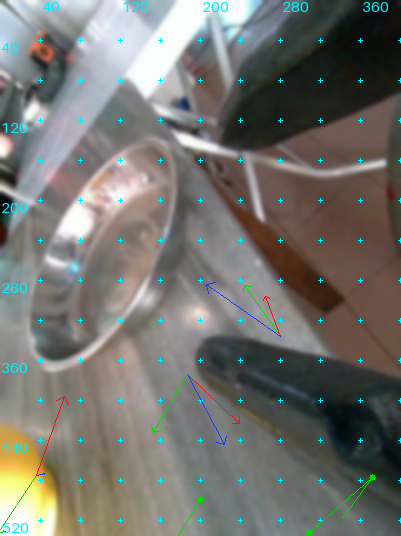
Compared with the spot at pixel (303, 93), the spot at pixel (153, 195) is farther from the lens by 17 cm.
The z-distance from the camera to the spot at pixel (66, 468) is 19 cm.
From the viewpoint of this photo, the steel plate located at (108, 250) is 26 cm away.
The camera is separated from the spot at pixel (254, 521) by 11 cm.
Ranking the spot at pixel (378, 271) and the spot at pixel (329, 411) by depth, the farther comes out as the spot at pixel (378, 271).
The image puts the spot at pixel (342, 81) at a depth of 7 cm.
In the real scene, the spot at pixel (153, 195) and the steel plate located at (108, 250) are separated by 5 cm, point to point.
